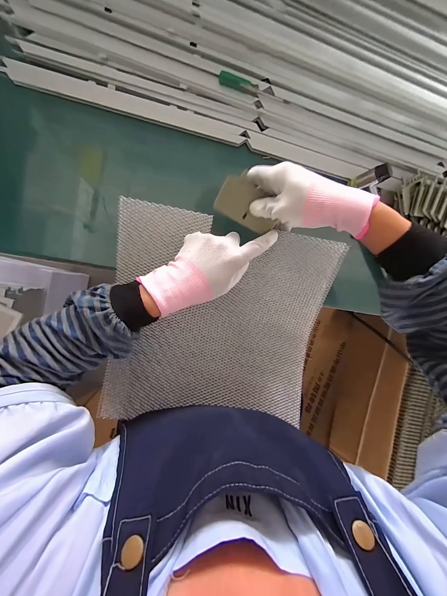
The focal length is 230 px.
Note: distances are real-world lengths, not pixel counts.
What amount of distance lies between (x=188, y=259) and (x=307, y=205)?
14.7 centimetres

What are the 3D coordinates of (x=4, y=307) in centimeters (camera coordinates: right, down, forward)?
(-47.7, 2.0, 50.9)

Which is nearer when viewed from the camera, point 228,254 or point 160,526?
point 160,526

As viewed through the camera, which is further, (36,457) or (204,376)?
(204,376)

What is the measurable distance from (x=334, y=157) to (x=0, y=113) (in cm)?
52.6

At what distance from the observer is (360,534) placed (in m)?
0.172

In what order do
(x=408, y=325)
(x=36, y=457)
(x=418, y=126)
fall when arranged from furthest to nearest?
1. (x=418, y=126)
2. (x=408, y=325)
3. (x=36, y=457)

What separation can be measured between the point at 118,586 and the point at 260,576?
0.299 ft

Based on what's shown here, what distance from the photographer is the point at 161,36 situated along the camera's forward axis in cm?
31.0

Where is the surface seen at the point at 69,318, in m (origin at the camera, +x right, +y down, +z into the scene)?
(-0.170, 0.023, 0.260)

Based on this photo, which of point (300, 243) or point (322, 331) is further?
point (322, 331)

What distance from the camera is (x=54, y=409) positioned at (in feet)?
0.743

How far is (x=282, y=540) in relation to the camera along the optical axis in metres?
0.172

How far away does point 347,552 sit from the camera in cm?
16.4

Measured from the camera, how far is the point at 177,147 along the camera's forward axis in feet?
1.258

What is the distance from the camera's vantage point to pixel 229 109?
34.4cm

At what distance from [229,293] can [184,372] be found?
150 millimetres

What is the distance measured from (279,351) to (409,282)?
220 mm

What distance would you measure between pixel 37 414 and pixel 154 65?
1.458 feet

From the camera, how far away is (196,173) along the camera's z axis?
1.337ft

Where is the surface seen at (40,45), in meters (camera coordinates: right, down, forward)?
(-0.240, -0.330, 0.307)

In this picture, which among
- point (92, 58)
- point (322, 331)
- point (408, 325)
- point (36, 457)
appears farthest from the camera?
point (322, 331)

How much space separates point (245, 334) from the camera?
15.45 inches
